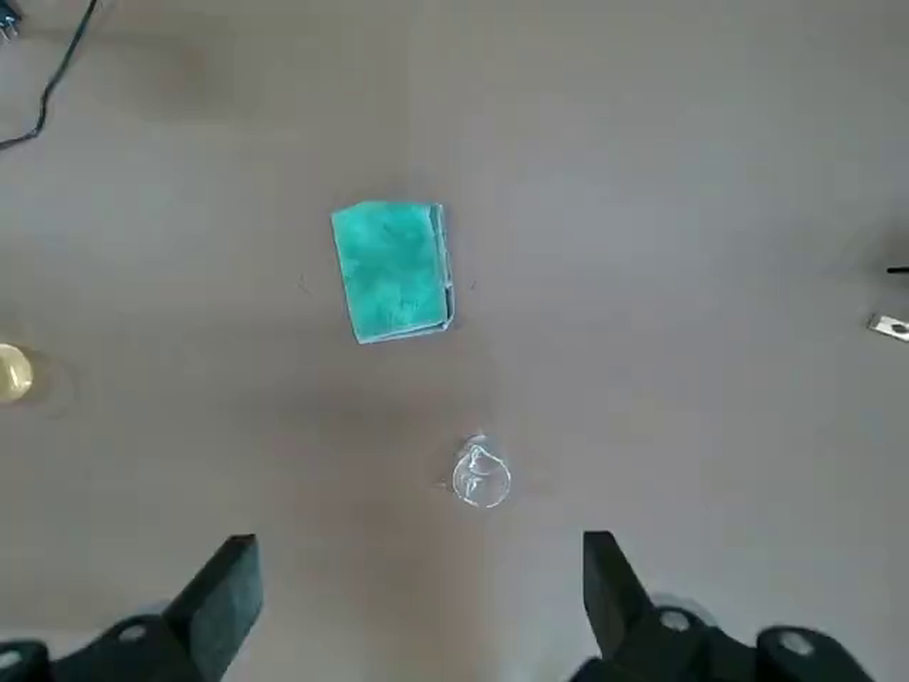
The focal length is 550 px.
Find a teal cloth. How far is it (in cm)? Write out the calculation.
Location: (389, 245)
Edges: (384, 202), (404, 334)
Apparent size = sqrt((404 - 384)^2 + (334 - 202)^2) = 134 px
Physical size: about 14.4 cm
Depth = focal length * physical size / apparent size = 550 * 14.4 / 134 = 59.1 cm
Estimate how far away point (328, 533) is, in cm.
66.4
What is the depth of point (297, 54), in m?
0.587
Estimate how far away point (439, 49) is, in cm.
57.7
